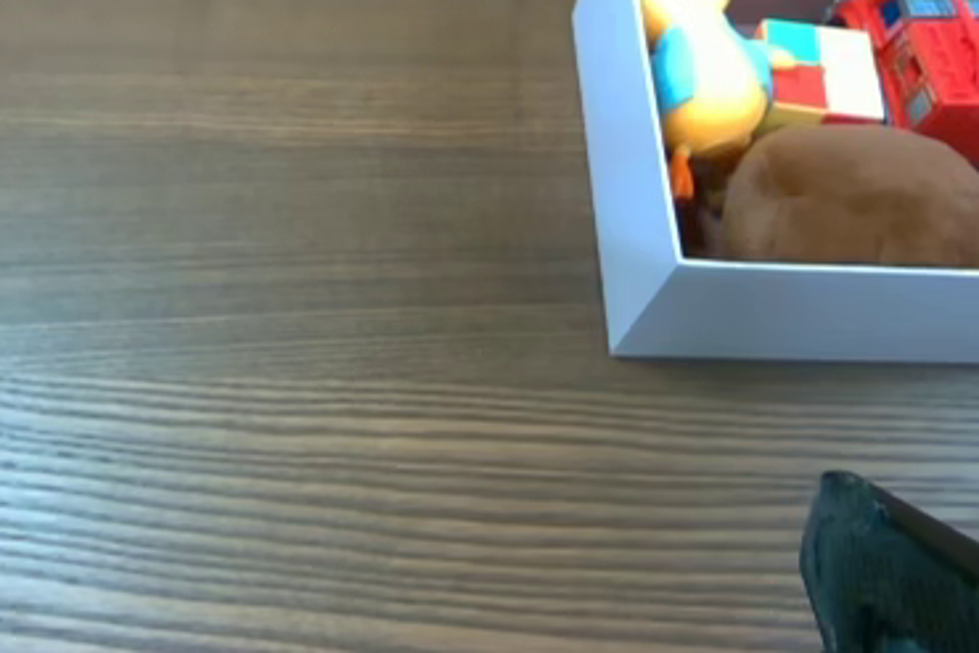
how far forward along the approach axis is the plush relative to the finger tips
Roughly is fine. 22 centimeters
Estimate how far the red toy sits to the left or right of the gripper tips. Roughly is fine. right: 24 centimeters
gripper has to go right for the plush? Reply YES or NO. YES
